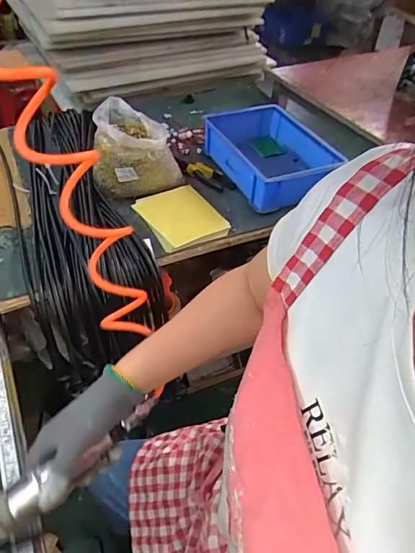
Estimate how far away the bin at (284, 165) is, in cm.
97.9
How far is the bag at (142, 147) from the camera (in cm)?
89.7
